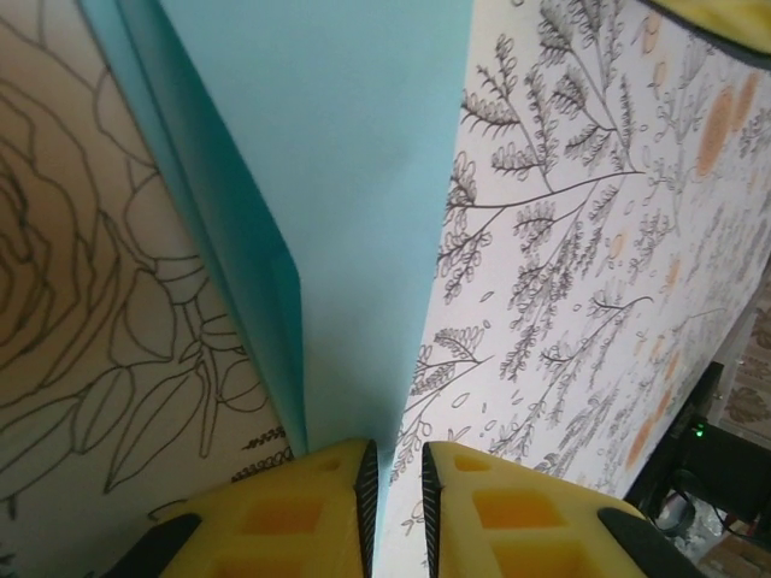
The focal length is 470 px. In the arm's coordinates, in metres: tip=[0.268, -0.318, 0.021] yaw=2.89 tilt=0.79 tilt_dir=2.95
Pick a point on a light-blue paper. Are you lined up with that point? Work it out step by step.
Light-blue paper: at (298, 119)
Where the gripper would land, going straight down: (382, 450)
Gap right in the image ≈ -0.016 m
Gap up in the image ≈ 0.065 m
Image right, in the arm's axes = (cos(yaw), sin(yaw)) = (cos(2.89), sin(2.89)) = (-0.969, 0.249)
Image up, in the arm's axes = (-sin(yaw), cos(yaw)) = (-0.249, -0.969)
Move = gap right × image right + gap up × image up = -0.016 × (-0.969, 0.249) + 0.065 × (-0.249, -0.969) = (-0.001, -0.067) m
Goal = tip + move = (0.268, -0.318) + (-0.001, -0.067) = (0.267, -0.385) m
Length of the move = √((-0.001)² + (-0.067)²) = 0.067 m
Lined up (within 0.02 m)? 0.067 ≥ 0.02, so no
